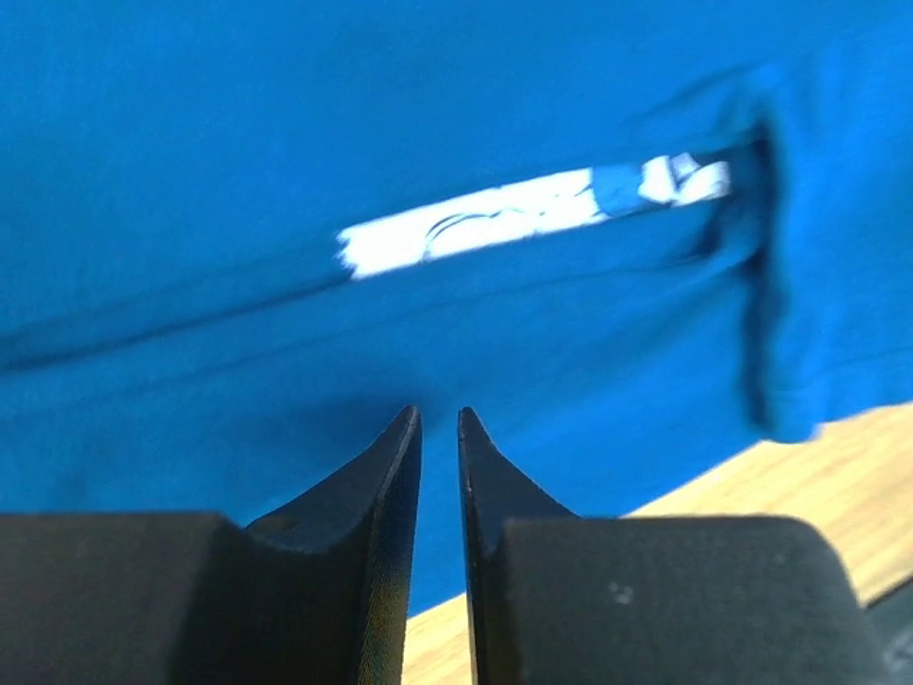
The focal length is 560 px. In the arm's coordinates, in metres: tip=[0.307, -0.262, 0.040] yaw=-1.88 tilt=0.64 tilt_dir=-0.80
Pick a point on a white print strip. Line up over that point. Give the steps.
White print strip: pixel (485, 229)
Where the gripper would land: (417, 393)
Gap right in the image ≈ 0.022 m
Gap up in the image ≈ 0.047 m
Image right, in the arm's axes = (cos(yaw), sin(yaw)) = (cos(-1.88), sin(-1.88)) = (-0.304, -0.953)
Image up, in the arm's axes = (-sin(yaw), cos(yaw)) = (0.953, -0.304)
Move = gap right × image right + gap up × image up = 0.022 × (-0.304, -0.953) + 0.047 × (0.953, -0.304) = (0.038, -0.035) m
Target = tip + move = (0.307, -0.262) + (0.038, -0.035) = (0.345, -0.297) m
Length of the move = √(0.038² + (-0.035)²) = 0.052 m
Already lined up (within 0.02 m)? 0.052 ≥ 0.02, so no
